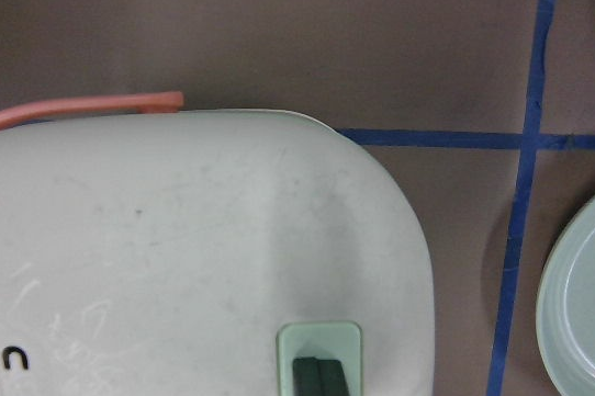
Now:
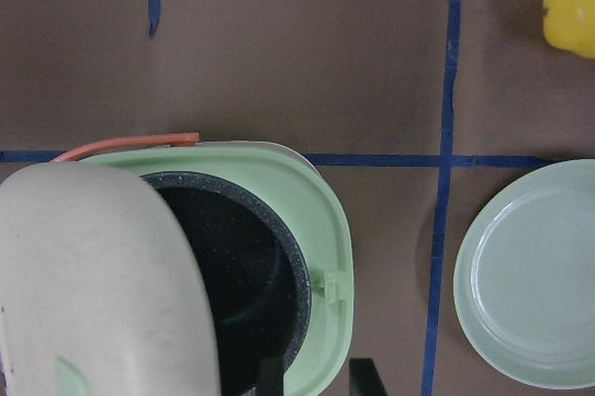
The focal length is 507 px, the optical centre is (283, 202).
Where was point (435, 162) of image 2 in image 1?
[515, 143]
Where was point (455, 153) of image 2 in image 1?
[543, 130]
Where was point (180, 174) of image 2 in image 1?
moved
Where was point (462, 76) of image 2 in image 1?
[560, 24]
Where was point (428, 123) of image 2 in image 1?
[509, 89]
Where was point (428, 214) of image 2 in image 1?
[502, 212]
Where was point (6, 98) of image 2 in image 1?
out of view
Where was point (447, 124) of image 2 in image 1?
[535, 91]
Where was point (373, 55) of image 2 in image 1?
out of view
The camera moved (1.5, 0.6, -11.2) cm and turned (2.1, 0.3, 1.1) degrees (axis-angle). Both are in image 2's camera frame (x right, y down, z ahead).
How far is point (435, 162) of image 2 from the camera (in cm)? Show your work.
Match in image 1: (515, 143)
Lens distortion: small
Without the rotation = (515, 143) rotated by (-2.1, -0.3, -1.1) degrees = (510, 157)
Parallax in x = 510 - 435 = 75 px
Pixels from centre = 510 - 283 = 227 px
Depth = (focal length * move right - pixels from centre * move ahead) / parallax = (507 * 1.5 - 227 * (-11.2)) / 75 = (760.5 - (-2542.4)) / 75 = 3302.9 / 75 = 44.0 cm
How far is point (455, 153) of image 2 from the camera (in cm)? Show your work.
Match in image 1: (543, 130)
Lens distortion: small
Without the rotation = (543, 130) rotated by (-2.1, -0.3, -1.1) degrees = (537, 144)
Parallax in x = 537 - 455 = 82 px
Pixels from centre = 537 - 283 = 254 px
Depth = (focal length * move right - pixels from centre * move ahead) / parallax = (507 * 1.5 - 254 * (-11.2)) / 82 = (760.5 - (-2844.8)) / 82 = 3605.3 / 82 = 44.0 cm
